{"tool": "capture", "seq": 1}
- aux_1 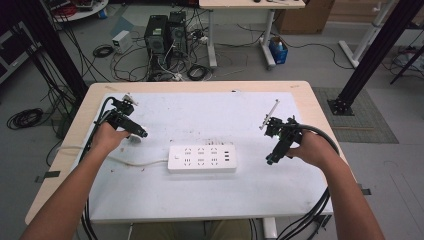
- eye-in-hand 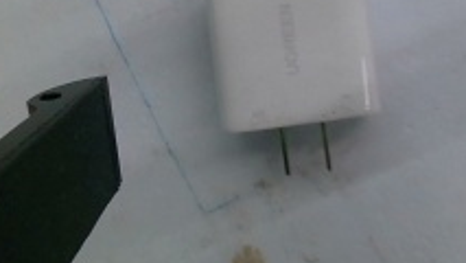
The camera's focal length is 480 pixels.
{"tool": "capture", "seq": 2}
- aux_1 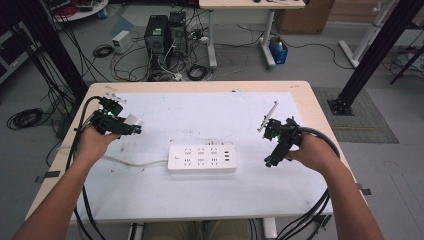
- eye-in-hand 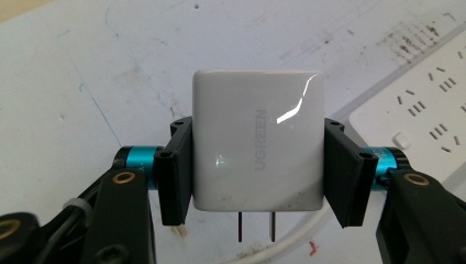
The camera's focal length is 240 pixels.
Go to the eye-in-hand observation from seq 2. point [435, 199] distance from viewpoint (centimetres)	6.3
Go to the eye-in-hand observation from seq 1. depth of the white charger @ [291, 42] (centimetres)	13.4
